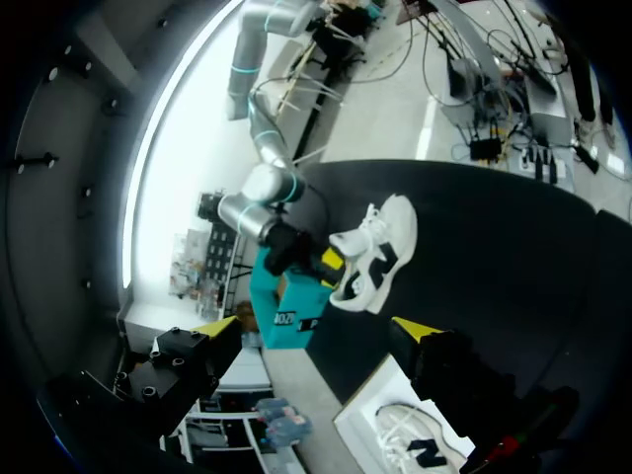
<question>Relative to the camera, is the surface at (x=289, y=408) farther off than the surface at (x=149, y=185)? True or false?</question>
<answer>false</answer>
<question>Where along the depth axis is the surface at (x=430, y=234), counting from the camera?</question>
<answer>Approximately 39.8 centimeters.</answer>
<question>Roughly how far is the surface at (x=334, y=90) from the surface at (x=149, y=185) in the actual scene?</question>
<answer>approx 332.1 centimeters</answer>
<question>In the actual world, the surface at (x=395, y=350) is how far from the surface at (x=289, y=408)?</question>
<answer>Around 267.4 centimeters, point to point.</answer>
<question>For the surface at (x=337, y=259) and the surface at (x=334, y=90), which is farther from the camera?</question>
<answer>Looks like the surface at (x=334, y=90).</answer>
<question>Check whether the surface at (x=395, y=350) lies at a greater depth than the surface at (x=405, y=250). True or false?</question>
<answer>false</answer>
